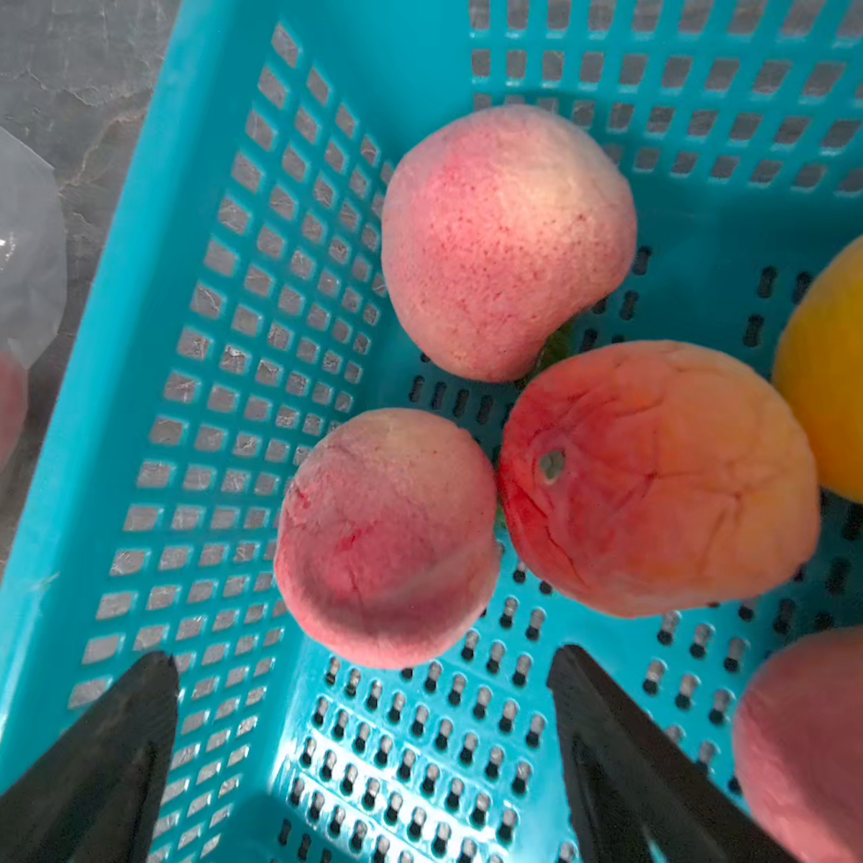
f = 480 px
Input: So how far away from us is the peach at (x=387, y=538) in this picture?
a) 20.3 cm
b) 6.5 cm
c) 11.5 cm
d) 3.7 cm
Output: c) 11.5 cm
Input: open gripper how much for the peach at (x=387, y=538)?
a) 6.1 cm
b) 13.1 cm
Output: a) 6.1 cm
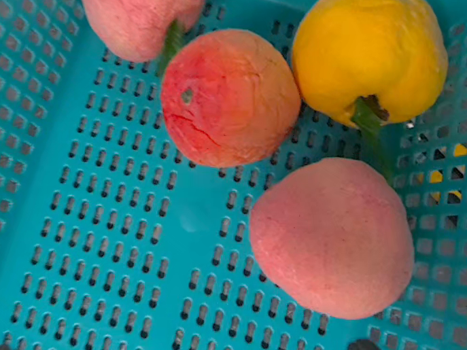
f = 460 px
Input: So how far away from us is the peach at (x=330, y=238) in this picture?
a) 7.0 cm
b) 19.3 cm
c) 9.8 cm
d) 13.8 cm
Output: b) 19.3 cm
